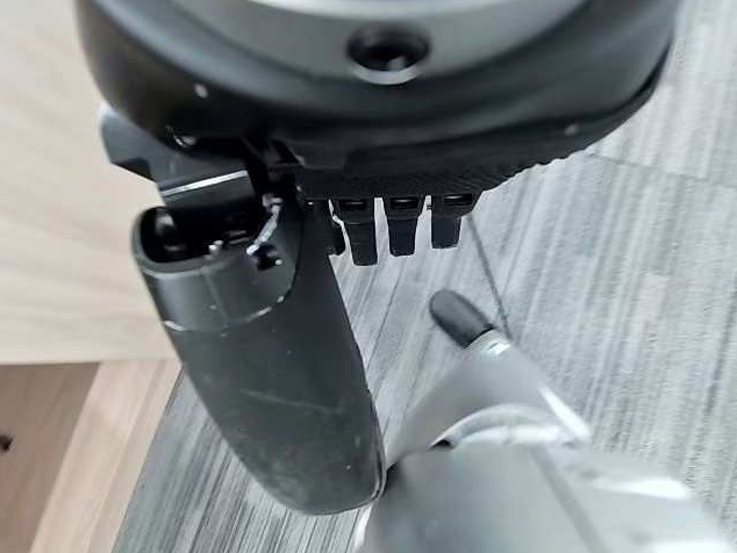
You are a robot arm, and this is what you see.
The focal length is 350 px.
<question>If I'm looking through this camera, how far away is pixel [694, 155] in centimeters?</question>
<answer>59.8cm</answer>
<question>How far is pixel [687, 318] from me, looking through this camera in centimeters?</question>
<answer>55.7cm</answer>
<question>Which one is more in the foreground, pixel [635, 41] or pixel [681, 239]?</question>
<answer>pixel [635, 41]</answer>
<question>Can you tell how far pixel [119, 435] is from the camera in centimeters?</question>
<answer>58.3cm</answer>
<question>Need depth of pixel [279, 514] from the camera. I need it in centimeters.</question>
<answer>58.6cm</answer>
